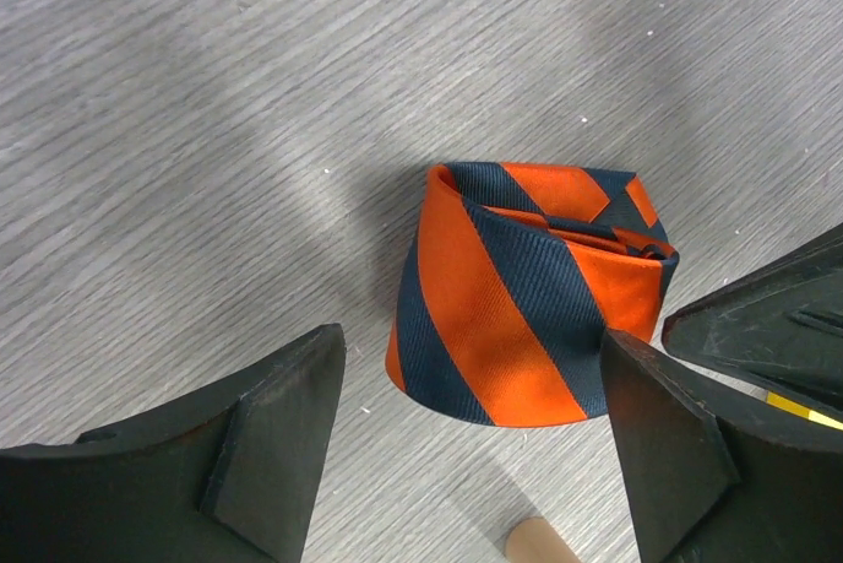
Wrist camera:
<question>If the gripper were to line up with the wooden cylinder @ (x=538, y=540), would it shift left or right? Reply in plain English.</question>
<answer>I'm going with right.</answer>
